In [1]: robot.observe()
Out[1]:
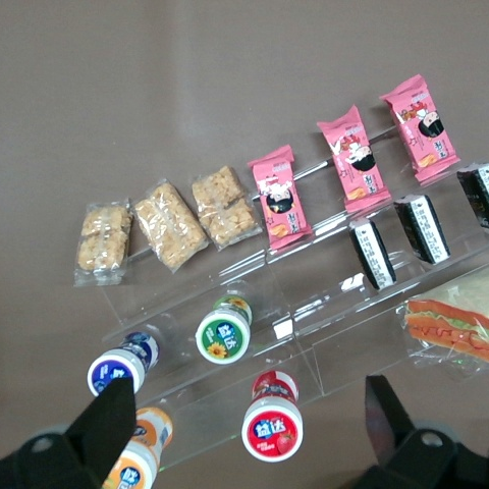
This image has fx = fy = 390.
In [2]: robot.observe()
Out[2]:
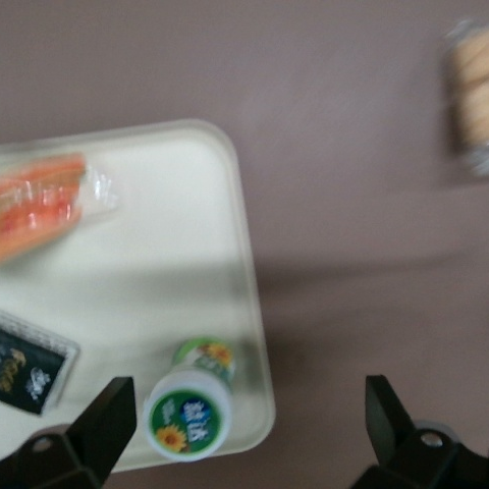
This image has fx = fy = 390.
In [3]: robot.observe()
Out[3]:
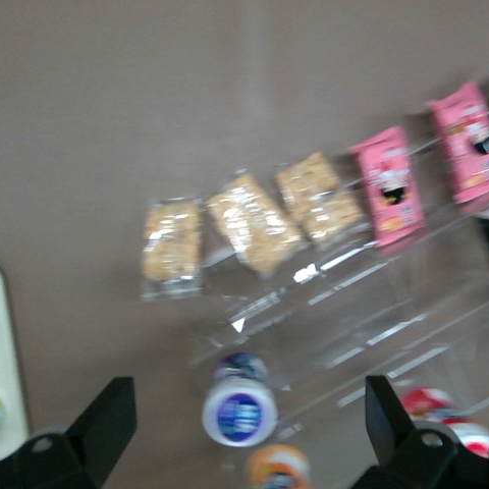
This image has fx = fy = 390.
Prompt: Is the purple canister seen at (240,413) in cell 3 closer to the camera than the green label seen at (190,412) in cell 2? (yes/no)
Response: No.

